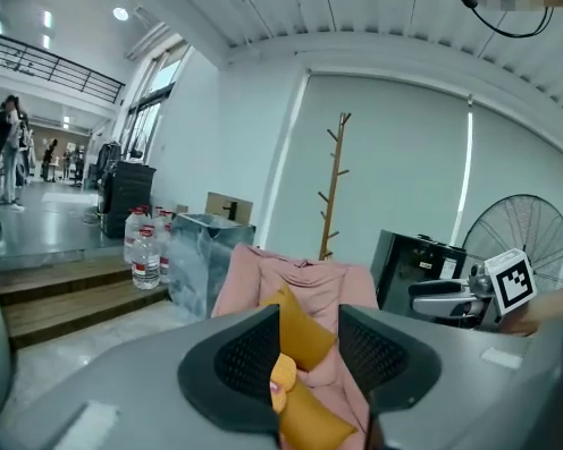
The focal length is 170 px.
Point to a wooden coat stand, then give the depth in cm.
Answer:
(333,187), 93.9 cm

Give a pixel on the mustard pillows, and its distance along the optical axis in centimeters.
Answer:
(309,329), 52.1 centimeters

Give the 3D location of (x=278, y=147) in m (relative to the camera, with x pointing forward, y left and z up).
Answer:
(1.521, 0.039, 0.713)

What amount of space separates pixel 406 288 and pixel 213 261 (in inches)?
45.99

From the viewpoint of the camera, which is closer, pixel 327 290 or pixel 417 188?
pixel 327 290

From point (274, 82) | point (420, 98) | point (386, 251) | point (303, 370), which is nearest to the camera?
point (303, 370)

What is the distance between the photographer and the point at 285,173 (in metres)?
1.633

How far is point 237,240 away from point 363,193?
43.91 inches

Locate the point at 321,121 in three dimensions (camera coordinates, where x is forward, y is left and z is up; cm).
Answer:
(148.0, -36.2, 100.3)

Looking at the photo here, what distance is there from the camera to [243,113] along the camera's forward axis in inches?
63.87

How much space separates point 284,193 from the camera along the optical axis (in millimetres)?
1637

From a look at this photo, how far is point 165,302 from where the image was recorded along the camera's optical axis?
4.372 ft

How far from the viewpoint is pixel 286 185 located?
5.341ft

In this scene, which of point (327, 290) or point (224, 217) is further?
point (224, 217)

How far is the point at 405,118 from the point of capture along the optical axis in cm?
115.5

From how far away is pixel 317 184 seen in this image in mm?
1509

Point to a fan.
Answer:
(521, 239)

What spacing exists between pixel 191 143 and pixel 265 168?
1189 mm

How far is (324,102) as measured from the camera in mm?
1466

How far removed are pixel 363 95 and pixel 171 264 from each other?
230.8 centimetres
